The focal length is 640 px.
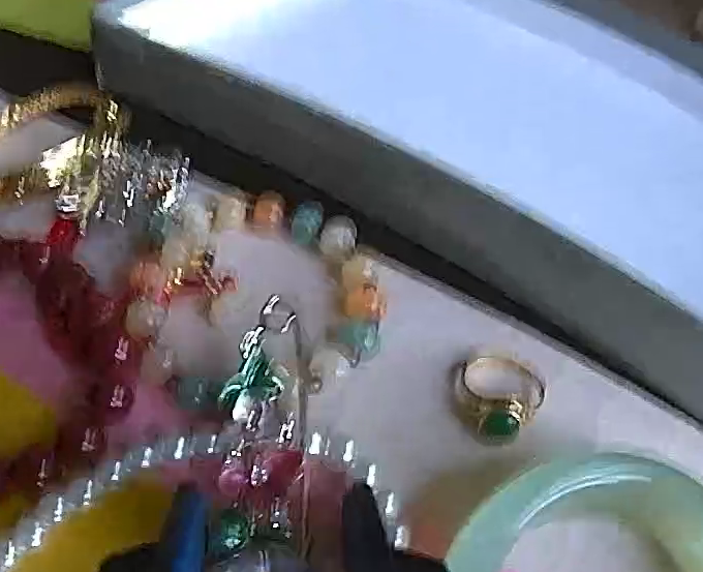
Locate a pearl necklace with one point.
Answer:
(65, 504)

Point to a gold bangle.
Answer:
[29, 147]

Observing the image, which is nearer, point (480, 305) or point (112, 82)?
point (480, 305)

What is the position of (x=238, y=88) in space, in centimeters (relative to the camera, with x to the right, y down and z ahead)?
(-3.2, -5.8, 17.8)

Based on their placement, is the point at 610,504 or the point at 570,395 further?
the point at 570,395

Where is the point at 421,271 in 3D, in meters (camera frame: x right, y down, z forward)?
(0.019, -0.004, 0.174)

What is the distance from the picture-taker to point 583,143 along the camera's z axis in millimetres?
225

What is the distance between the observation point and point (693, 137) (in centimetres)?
24.4

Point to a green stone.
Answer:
(500, 425)

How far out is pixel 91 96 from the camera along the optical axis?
8.26 inches

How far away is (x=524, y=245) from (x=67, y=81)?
0.185 m

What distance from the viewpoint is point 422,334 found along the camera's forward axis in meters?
0.159

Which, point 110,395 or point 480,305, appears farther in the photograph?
point 480,305

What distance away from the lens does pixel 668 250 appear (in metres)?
0.193

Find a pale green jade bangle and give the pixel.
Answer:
(665,545)

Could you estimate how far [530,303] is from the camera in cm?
16.5

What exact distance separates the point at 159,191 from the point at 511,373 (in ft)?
0.343

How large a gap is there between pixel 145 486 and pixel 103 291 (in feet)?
0.179

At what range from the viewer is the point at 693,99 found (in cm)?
25.2

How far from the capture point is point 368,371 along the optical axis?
15.0 cm

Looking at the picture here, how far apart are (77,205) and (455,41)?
0.581 feet
